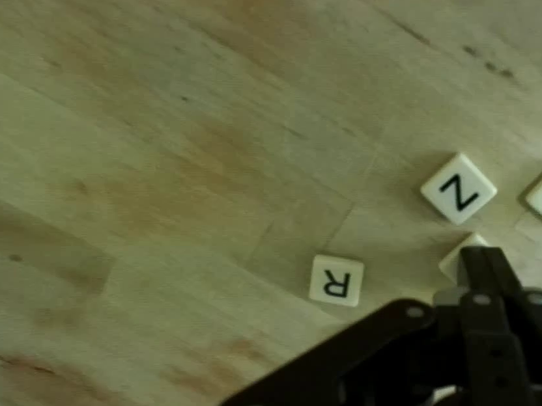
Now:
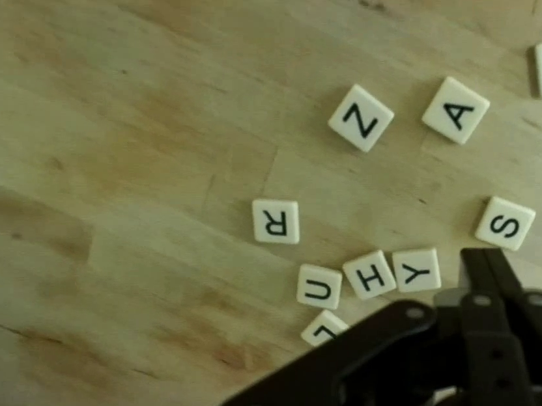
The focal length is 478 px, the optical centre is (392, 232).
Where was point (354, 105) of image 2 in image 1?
[455, 176]
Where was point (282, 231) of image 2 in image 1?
[342, 293]
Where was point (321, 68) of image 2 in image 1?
[424, 129]
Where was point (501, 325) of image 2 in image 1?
on the gripper
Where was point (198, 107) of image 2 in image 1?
[268, 149]
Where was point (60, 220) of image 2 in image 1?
[74, 248]
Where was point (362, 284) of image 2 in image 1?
hidden
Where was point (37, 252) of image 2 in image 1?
[39, 278]
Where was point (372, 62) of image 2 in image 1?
[484, 131]
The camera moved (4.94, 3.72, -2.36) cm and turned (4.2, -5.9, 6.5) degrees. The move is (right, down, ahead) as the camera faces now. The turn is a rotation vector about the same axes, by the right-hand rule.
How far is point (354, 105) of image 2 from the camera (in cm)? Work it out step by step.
Same point in image 1: (455, 176)
Lens distortion: small
Corrected for the turn = (455, 176) rotated by (-4.2, 5.9, -6.5) degrees = (500, 201)
Shift in x = 500 - 354 = 146 px
Pixels from centre = 500 - 392 = 108 px
Depth = (focal length · move right - pixels from centre · move ahead) / shift = (478 · 4.94 - 108 · (-2.36)) / 146 = (2361.32 - (-254.88)) / 146 = 2616.2 / 146 = 17.9 cm
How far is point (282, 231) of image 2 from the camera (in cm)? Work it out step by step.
Same point in image 1: (342, 293)
Lens distortion: small
Corrected for the turn = (342, 293) rotated by (-4.2, 5.9, -6.5) degrees = (400, 331)
Shift in x = 400 - 282 = 118 px
Pixels from centre = 400 - 392 = 8 px
Depth = (focal length · move right - pixels from centre · move ahead) / shift = (478 · 4.94 - 8 · (-2.36)) / 118 = (2361.32 - (-18.88)) / 118 = 2380.2 / 118 = 20.2 cm
